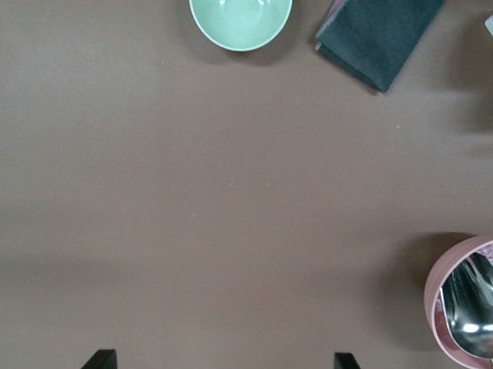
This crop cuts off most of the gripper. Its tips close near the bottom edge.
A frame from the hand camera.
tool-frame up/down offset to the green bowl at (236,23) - Up 11.1 inches.
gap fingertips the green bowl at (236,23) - 17.4 inches.
